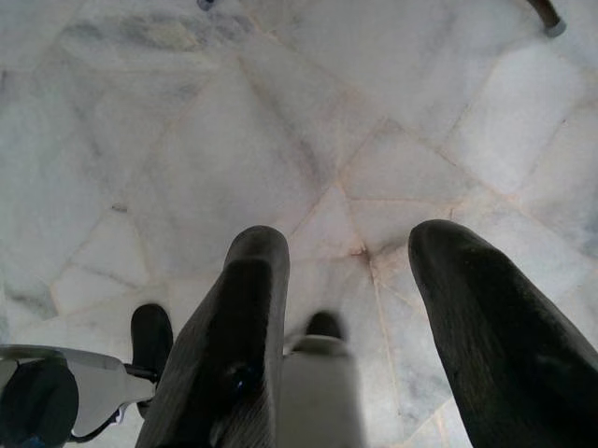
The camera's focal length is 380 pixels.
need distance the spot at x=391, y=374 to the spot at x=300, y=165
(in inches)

15.1 inches

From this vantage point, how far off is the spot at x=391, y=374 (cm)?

61.7 centimetres

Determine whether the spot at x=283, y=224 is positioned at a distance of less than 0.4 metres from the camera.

no

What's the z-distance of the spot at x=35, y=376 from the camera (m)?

0.324 metres

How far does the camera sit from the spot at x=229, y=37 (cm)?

69.1 centimetres

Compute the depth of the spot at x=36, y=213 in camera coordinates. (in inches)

27.8 inches

